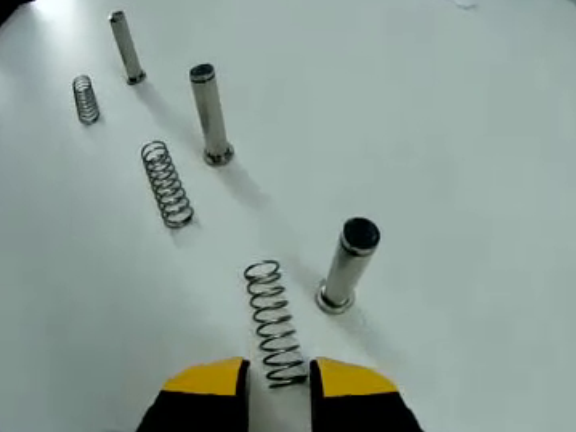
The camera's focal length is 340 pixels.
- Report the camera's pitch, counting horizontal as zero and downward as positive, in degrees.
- 59 degrees
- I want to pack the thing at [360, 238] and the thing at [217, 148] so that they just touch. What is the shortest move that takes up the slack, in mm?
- 85 mm
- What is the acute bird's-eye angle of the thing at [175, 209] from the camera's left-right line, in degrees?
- 62 degrees
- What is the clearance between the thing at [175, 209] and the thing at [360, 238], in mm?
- 70 mm
